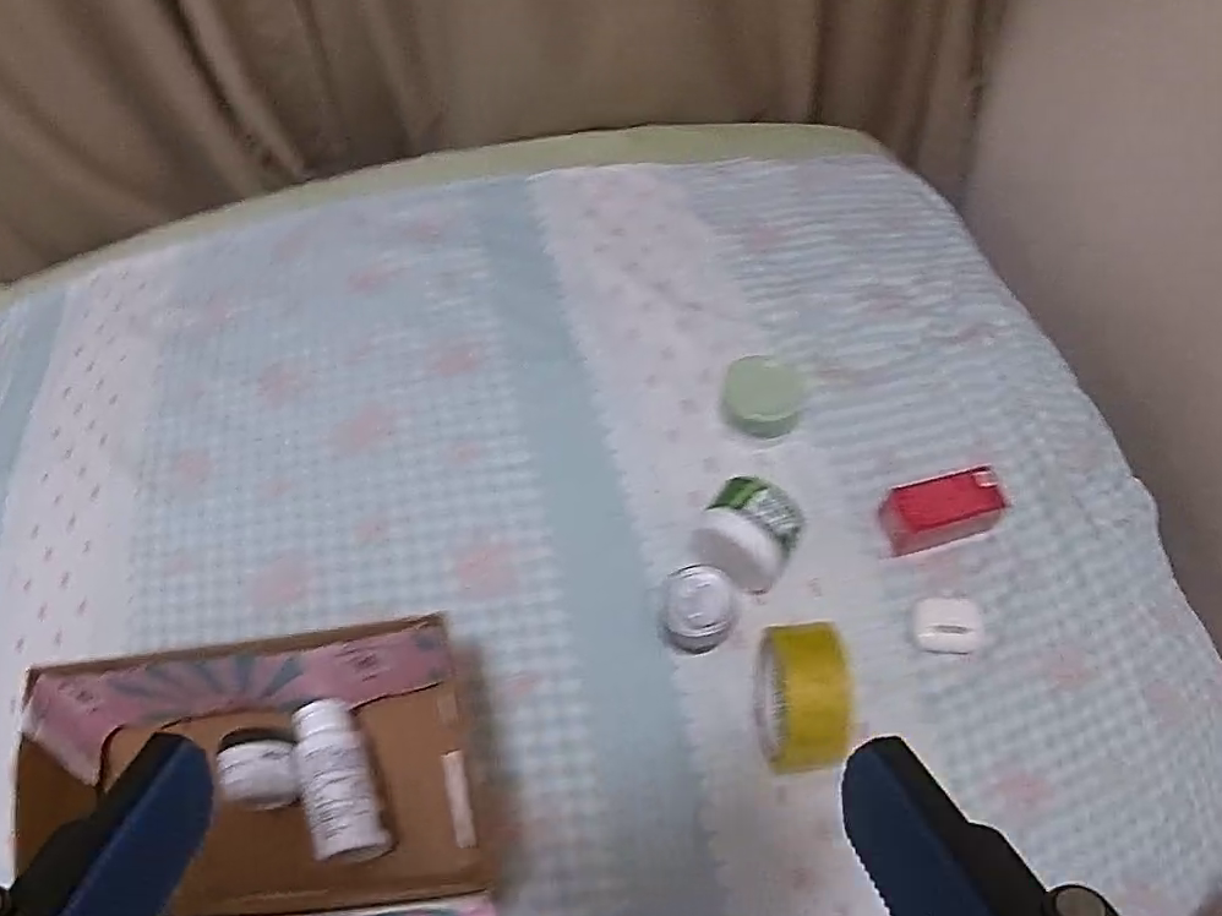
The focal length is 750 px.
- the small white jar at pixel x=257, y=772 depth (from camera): 17.8 inches
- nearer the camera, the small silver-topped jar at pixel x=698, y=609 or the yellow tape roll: the yellow tape roll
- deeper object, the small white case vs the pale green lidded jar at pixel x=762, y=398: the pale green lidded jar
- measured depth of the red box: 20.2 inches
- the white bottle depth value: 17.7 inches
